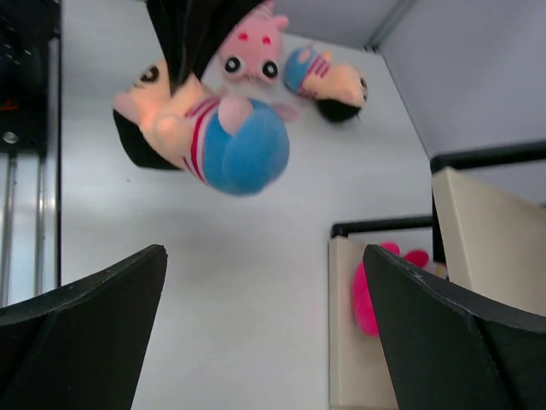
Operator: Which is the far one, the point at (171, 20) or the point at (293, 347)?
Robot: the point at (293, 347)
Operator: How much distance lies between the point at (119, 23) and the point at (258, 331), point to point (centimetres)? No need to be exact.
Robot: 53 centimeters
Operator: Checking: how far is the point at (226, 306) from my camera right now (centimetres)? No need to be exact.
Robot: 43 centimeters
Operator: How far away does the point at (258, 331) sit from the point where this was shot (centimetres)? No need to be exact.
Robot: 43 centimeters
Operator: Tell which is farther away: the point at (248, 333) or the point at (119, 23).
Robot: the point at (119, 23)
